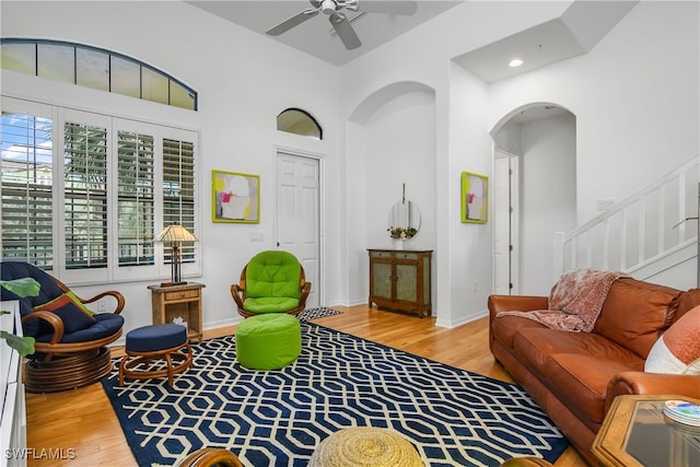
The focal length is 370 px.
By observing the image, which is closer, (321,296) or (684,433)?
(684,433)

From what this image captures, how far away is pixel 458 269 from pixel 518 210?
2.32 m

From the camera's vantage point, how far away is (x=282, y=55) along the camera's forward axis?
523 centimetres

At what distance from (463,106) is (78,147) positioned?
168 inches

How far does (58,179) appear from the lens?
3.46 metres

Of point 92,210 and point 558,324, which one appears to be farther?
point 92,210

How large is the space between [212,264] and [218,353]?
4.31 feet

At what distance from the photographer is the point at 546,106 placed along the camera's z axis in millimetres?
5141

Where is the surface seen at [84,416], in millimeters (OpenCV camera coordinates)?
(-1688, 1163, 2383)

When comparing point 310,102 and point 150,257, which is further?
point 310,102

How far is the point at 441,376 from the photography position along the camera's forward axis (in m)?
2.97

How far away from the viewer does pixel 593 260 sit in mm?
4348

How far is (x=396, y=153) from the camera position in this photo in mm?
5754

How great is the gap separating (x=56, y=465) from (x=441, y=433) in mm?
2021

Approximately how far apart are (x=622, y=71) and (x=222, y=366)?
16.5ft

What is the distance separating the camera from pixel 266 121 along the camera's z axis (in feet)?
16.5

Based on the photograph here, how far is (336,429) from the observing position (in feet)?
7.20

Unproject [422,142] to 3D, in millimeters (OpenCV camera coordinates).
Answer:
(1056, -1319, 5438)

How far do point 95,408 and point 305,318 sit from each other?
2.69 meters

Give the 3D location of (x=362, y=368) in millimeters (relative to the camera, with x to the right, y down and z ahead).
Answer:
(106, 1134, 3154)

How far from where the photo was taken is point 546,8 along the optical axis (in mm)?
3686

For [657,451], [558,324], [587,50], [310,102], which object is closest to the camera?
[657,451]

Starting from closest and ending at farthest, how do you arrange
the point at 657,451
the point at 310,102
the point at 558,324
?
1. the point at 657,451
2. the point at 558,324
3. the point at 310,102
